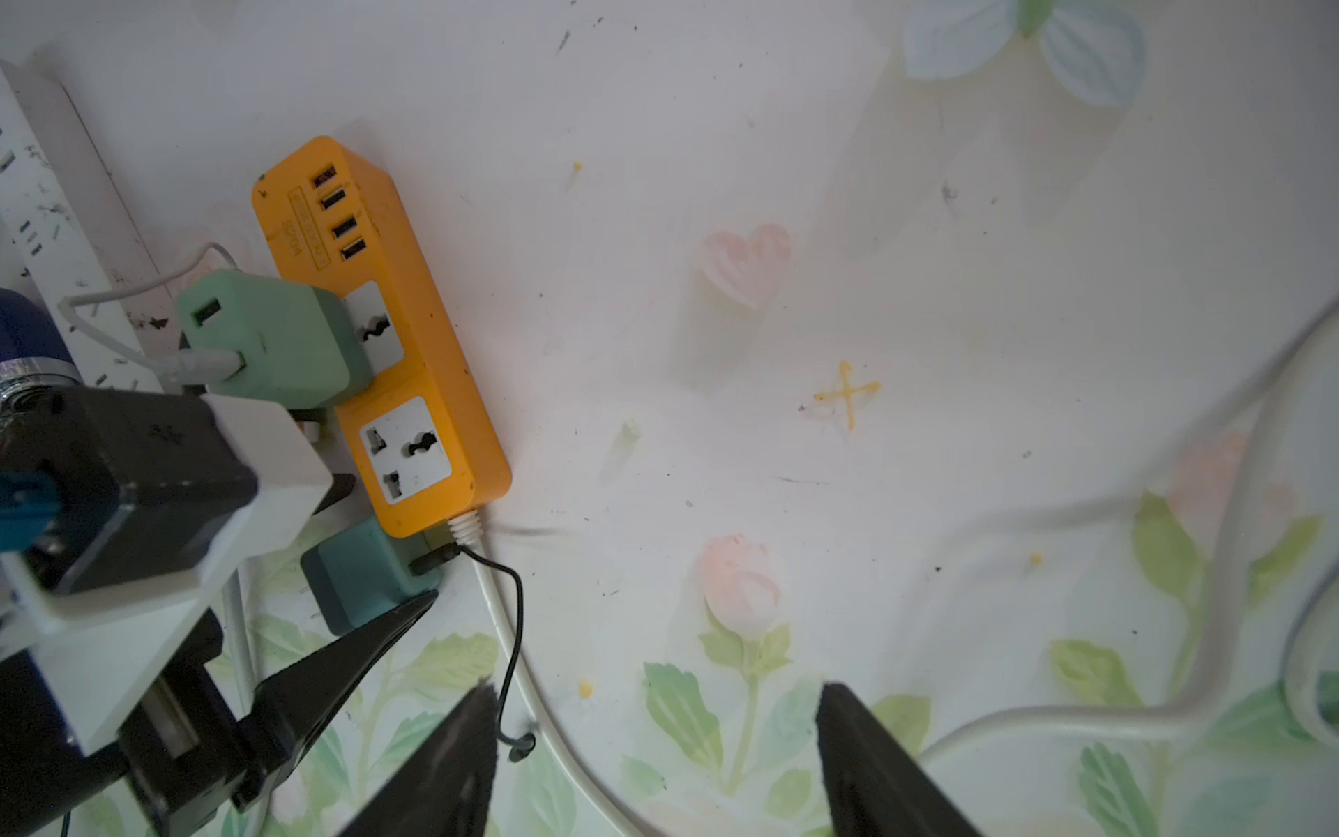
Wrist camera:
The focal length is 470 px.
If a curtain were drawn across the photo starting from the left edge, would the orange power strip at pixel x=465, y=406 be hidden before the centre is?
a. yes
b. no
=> a. yes
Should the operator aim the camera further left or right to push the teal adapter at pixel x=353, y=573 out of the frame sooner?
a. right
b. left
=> a. right
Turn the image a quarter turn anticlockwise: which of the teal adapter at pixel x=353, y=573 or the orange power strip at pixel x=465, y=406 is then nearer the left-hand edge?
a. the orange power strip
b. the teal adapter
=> a. the orange power strip
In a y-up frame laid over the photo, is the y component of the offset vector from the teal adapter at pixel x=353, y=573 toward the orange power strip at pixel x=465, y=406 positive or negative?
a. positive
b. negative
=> a. positive
